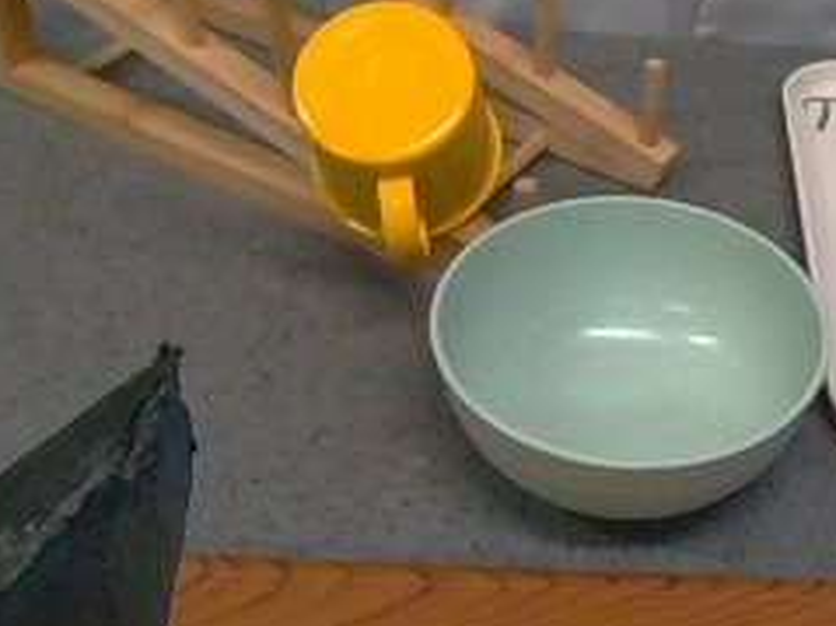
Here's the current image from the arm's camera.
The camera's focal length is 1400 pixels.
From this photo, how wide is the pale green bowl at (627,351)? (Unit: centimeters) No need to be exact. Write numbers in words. Thirteen centimetres.
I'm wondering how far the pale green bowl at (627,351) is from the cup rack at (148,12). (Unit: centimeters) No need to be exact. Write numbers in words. Twenty-five centimetres.
